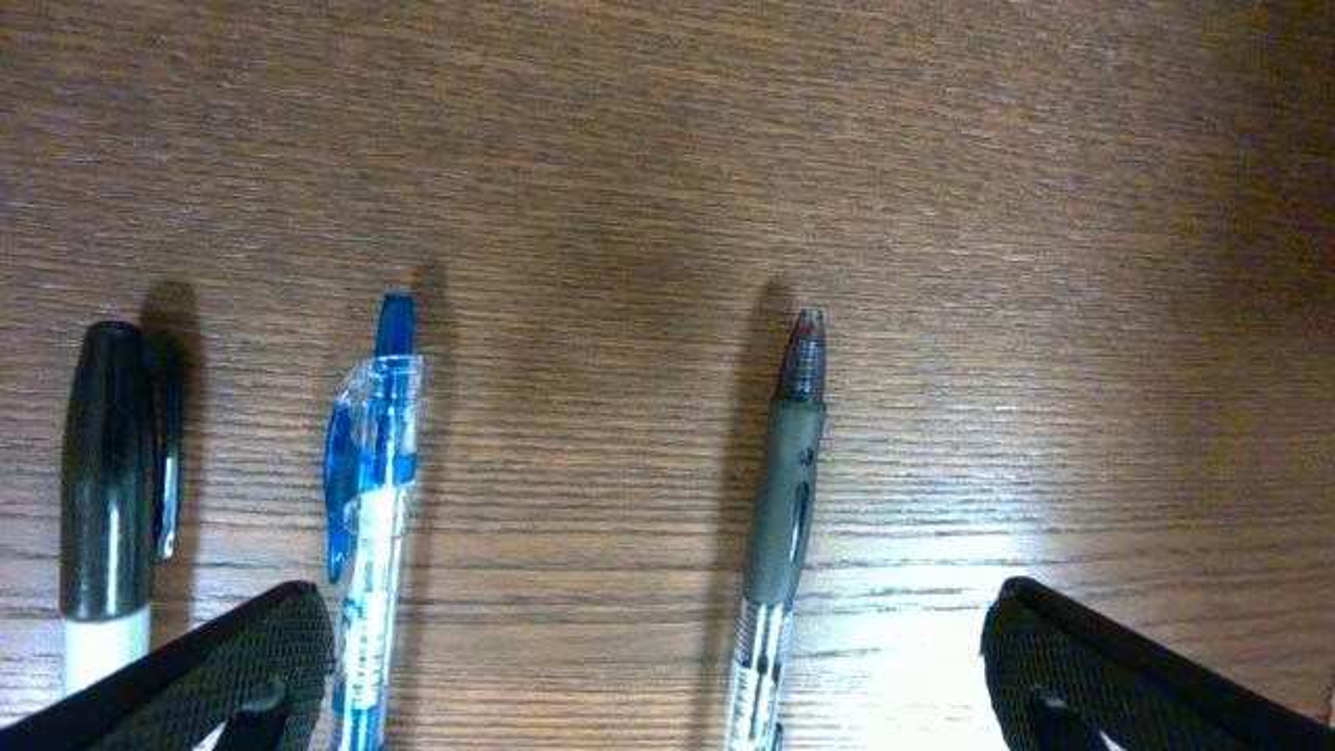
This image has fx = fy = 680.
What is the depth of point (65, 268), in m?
0.115
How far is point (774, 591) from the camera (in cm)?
12.9
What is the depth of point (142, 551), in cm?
11.6
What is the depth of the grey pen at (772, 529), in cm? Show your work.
Real size ~ 1.1 cm
Opposite edges: (749, 526), (809, 535)
Apparent size = sqrt((809 - 749)**2 + (535 - 526)**2) = 61 px
Distance = focal length * real size / apparent size = 680 * 1.1 / 61 = 12.3 cm
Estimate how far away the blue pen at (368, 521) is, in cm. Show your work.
Real size ~ 1.5 cm
Opposite edges: (327, 519), (408, 524)
Apparent size = sqrt((408 - 327)**2 + (524 - 519)**2) = 81 px
Distance = focal length * real size / apparent size = 680 * 1.5 / 81 = 12.6 cm
